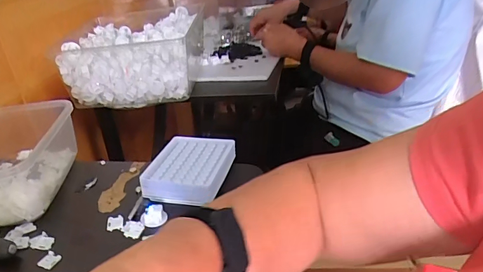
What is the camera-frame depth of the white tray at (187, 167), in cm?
54.1
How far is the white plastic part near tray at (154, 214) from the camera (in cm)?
47.2
